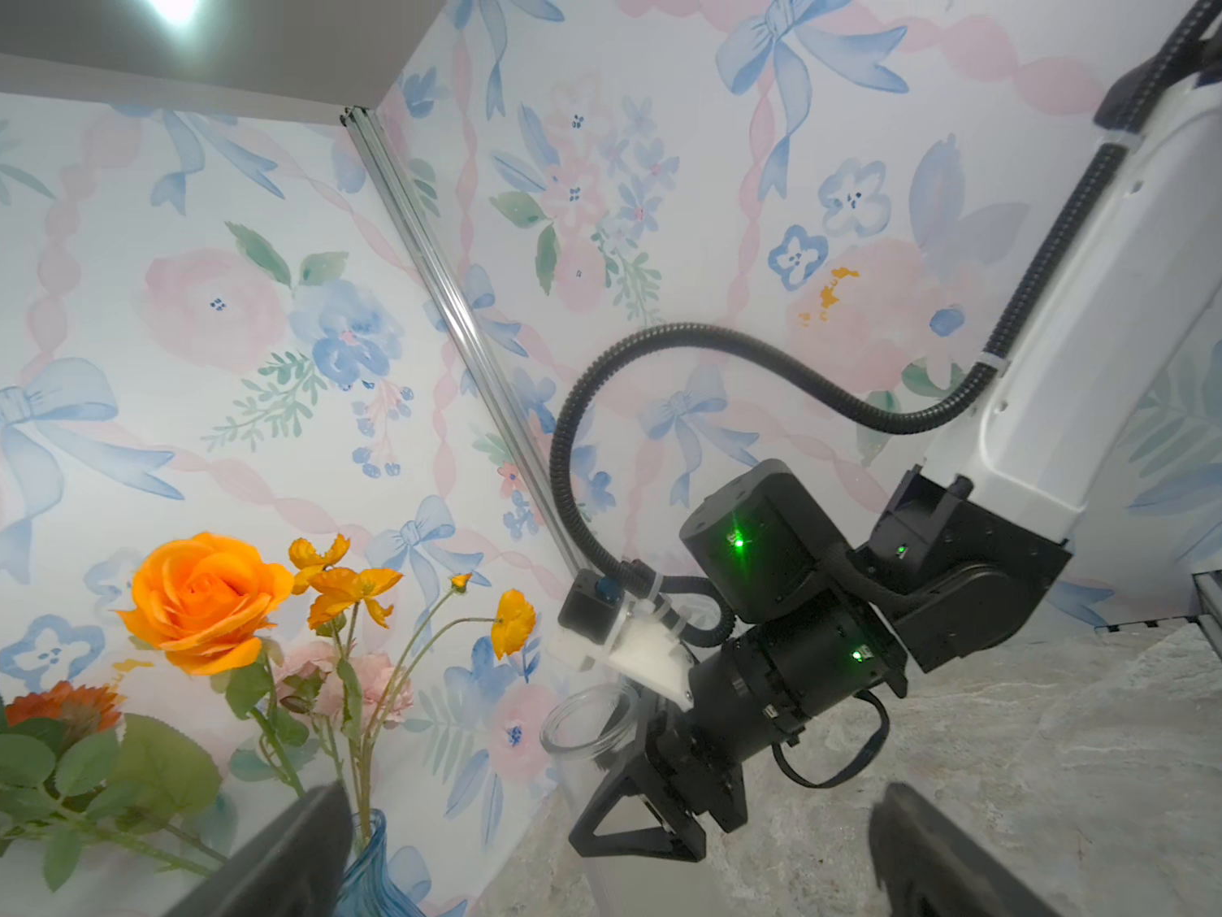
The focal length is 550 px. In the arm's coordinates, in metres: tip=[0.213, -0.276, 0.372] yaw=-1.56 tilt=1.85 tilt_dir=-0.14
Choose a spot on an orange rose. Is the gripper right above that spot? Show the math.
Orange rose: pixel (207, 587)
Where the gripper would land: below the image
Error right in the image ≈ -0.192 m
Error up in the image ≈ 0.191 m
Image right, in the arm's axes = (cos(yaw), sin(yaw)) = (cos(-1.56), sin(-1.56)) = (0.011, -1.000)
Image up, in the arm's axes = (-sin(yaw), cos(yaw)) = (1.000, 0.011)
Move = error right · image right + error up · image up = -0.192 · (0.011, -1.000) + 0.191 · (1.000, 0.011) = (0.189, 0.194) m
Goal = tip + move = (0.213, -0.276) + (0.189, 0.194) = (0.402, -0.082) m
Distance to move = √(0.189² + 0.194²) = 0.271 m
Lined up (within 0.02 m)? 0.271 ≥ 0.02, so no
